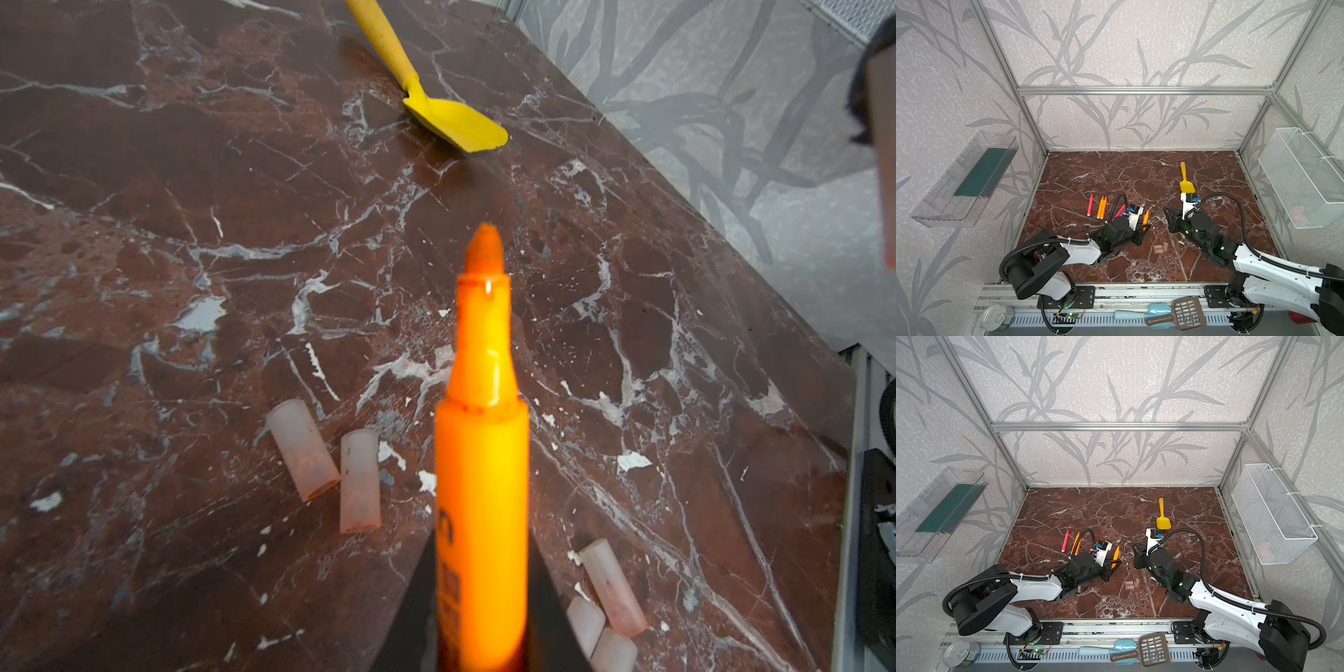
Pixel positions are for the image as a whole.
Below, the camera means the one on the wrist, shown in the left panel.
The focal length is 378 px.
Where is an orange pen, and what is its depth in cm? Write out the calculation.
Position in the image: (482, 465)
Edge pixels: (435, 448), (528, 448)
Size in pixels = 528 - 435 = 93 px
Actual size ~ 1.4 cm
Distance from the camera = focal length * actual size / size in pixels = 378 * 1.4 / 93 = 5.7 cm
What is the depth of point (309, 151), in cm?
25.4
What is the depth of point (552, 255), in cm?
31.2
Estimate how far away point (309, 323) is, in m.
0.19
